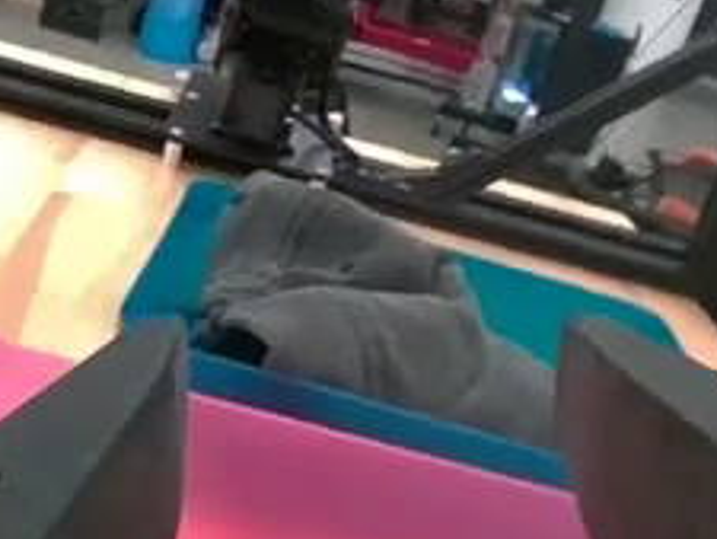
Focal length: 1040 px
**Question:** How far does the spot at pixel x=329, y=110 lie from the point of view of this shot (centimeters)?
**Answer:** 86 centimeters

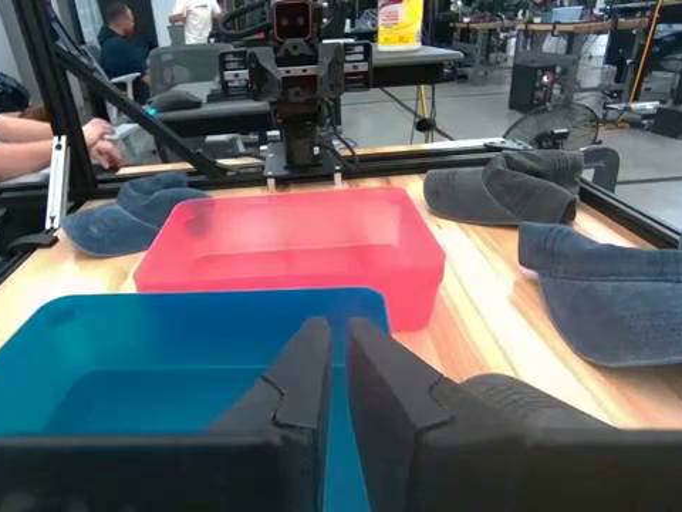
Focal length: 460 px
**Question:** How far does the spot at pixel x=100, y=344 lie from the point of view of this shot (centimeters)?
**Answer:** 35 centimeters

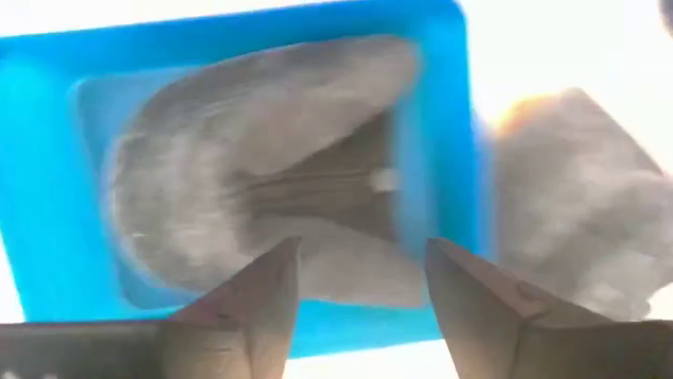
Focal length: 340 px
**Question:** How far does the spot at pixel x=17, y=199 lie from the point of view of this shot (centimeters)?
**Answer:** 18 centimeters

